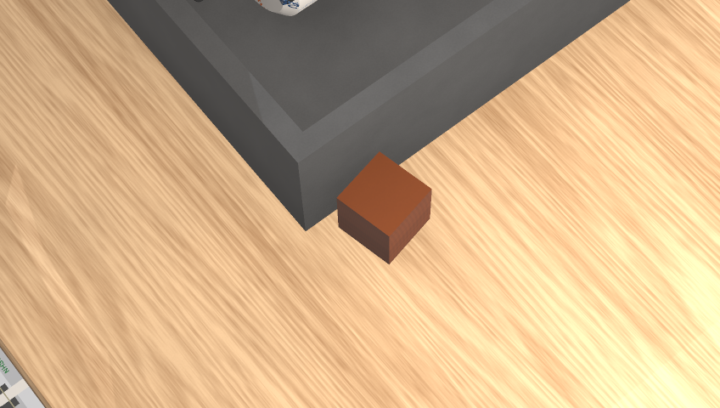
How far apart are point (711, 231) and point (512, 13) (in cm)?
15.3

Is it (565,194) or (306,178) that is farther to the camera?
(565,194)

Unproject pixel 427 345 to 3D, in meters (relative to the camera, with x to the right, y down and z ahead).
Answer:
(0.033, 0.070, 0.725)

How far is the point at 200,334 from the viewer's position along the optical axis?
0.73 metres

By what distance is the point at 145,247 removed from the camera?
751 mm

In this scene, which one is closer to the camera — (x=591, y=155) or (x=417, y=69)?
(x=417, y=69)

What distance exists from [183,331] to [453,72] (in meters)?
0.19

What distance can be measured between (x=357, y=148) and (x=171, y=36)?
4.49 inches

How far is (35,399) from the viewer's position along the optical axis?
170.9 centimetres

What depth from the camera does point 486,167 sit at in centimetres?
76.9

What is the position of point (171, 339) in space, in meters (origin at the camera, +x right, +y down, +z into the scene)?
(-0.093, 0.067, 0.729)

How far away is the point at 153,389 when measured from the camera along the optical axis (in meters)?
0.72

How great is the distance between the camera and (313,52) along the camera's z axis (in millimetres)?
799

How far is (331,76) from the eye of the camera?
2.597 ft

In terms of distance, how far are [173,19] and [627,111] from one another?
24.6cm

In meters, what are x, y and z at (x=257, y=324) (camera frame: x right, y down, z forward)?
(-0.051, 0.060, 0.732)

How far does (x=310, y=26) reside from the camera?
806mm

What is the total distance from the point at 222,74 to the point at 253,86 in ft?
0.05

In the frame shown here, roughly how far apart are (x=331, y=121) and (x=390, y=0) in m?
0.14

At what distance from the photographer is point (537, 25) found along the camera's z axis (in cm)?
75.3

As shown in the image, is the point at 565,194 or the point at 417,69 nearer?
the point at 417,69
